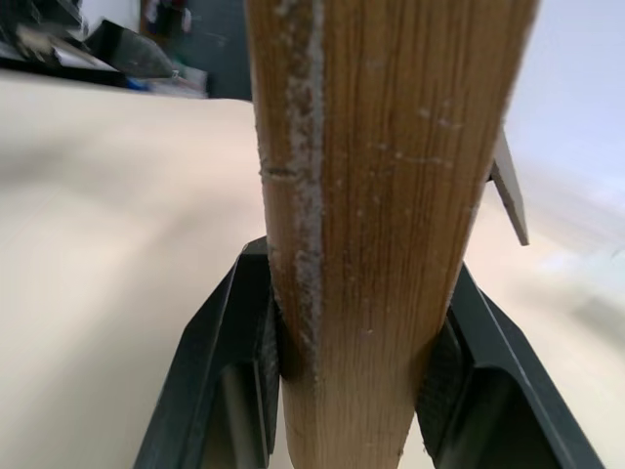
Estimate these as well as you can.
Q1. From where this photo was taken, how far away is the surface at (270,349)?
[A] 18.2 cm [B] 9.0 cm [C] 6.3 cm [D] 12.8 cm
A1. C

Q2. How far is the surface at (354,412) from where the picture was taken?
[A] 7.3 cm [B] 13.4 cm [C] 24.5 cm
A2. A

Q3. Looking at this photo, what's the depth of the surface at (437,405)?
[A] 6.5 cm [B] 3.2 cm
A3. A

Q4. Length of the straight line joining the surface at (437,405) and the surface at (354,412)?
[A] 6.5 cm [B] 1.7 cm [C] 3.3 cm
A4. B

Q5. Can you tell how far the surface at (338,329) is from the camera?
[A] 6.1 cm [B] 3.2 cm
A5. A

Q6. How far off is the surface at (325,351) from whoever took this picture?
[A] 6.3 cm [B] 3.4 cm [C] 11.9 cm [D] 22.2 cm
A6. A

